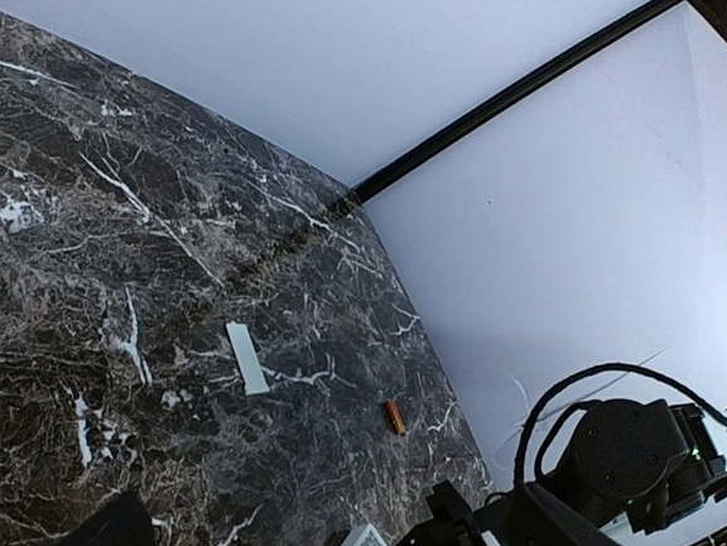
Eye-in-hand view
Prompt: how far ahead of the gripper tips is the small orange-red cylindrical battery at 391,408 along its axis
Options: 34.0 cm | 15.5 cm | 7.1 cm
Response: 34.0 cm

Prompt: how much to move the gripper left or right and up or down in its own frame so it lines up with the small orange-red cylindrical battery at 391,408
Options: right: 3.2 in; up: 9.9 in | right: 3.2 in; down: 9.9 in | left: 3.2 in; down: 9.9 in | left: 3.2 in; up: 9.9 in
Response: right: 3.2 in; down: 9.9 in

